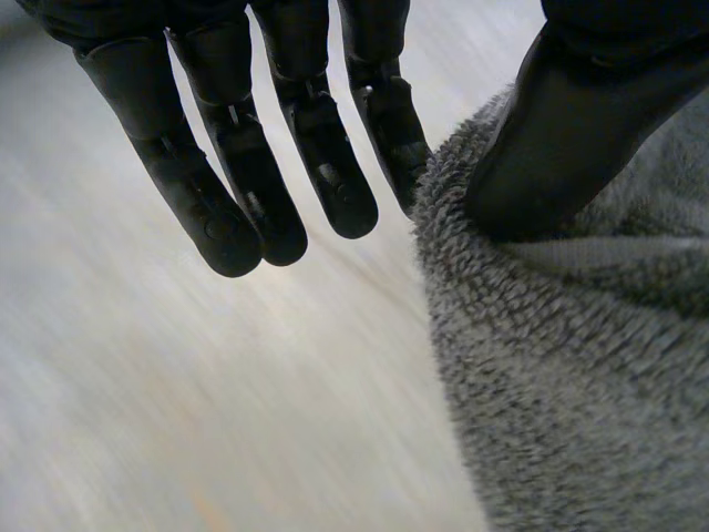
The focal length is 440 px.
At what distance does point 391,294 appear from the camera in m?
0.553

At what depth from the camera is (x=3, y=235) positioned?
24.12 inches

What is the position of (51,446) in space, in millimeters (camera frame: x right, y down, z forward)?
(-360, 209, 510)

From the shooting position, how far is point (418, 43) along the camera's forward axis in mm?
864

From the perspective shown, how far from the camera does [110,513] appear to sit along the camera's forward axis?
0.482 m

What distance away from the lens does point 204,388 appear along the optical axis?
1.721 ft

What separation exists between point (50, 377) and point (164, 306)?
160 mm

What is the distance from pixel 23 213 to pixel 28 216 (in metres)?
0.012

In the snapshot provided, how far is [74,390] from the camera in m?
0.531

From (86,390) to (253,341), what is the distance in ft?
0.694

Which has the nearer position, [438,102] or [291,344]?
[291,344]

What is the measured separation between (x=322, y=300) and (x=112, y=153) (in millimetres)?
398

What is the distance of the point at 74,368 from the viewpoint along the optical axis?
0.540 meters

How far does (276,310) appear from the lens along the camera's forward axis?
1.820 ft

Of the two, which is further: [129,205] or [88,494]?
[129,205]

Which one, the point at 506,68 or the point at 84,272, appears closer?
the point at 84,272

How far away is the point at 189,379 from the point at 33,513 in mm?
218

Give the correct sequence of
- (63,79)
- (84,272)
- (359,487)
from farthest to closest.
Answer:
1. (63,79)
2. (84,272)
3. (359,487)

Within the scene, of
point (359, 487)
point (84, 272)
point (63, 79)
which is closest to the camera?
point (359, 487)

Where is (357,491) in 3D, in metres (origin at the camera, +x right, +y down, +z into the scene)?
(0.002, 0.242, 0.472)

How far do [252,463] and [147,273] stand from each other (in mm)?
285

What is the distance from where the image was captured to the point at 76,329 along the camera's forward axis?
1.832 feet

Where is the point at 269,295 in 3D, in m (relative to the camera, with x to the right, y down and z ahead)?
(-0.111, 0.033, 0.562)
